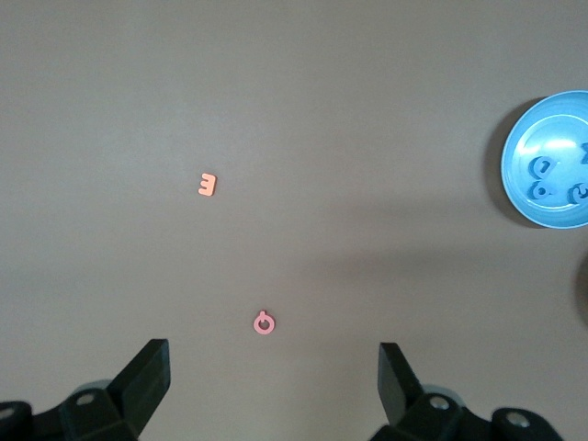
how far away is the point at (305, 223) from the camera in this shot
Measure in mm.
The camera is 553 millimeters from the point at (305, 223).
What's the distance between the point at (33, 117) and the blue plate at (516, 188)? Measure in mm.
Close to 737 millimeters.
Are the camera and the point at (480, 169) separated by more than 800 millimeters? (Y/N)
N
